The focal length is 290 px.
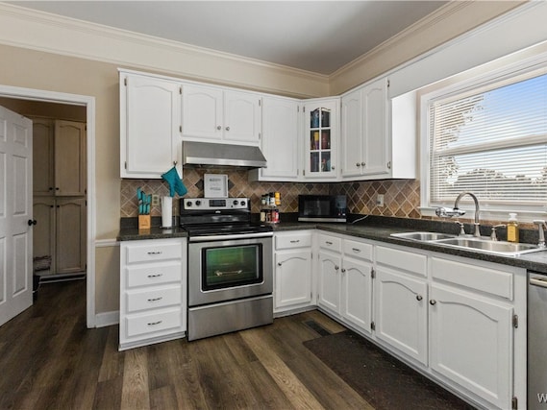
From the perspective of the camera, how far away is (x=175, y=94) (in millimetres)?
2673

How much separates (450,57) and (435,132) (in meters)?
0.65

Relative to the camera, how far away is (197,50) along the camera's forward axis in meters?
3.03

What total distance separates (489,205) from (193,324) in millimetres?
2488

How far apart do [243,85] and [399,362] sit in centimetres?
301

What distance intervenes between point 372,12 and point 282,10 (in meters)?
0.74

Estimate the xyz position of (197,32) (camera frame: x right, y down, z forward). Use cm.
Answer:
(-71, -162, 272)

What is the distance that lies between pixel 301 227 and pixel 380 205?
2.93 ft

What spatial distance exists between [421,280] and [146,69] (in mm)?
3027

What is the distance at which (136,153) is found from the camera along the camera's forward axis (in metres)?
2.56

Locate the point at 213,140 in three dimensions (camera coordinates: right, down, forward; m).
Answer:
(-0.58, -0.63, 2.84)

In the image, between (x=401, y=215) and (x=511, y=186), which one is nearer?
(x=511, y=186)

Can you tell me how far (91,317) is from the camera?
2.63m

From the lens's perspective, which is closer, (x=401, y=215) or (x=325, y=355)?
(x=325, y=355)

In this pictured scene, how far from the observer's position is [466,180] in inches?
92.3

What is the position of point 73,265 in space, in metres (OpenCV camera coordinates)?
(-2.83, 0.86, 4.12)

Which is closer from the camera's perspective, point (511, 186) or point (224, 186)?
point (511, 186)

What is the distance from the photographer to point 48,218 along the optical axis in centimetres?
402

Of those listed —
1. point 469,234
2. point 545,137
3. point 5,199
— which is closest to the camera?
point 545,137

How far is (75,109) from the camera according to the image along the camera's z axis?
409 cm

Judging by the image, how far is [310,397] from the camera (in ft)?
5.59

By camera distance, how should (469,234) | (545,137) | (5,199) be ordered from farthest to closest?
(5,199) > (469,234) > (545,137)

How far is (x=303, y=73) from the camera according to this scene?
11.7ft
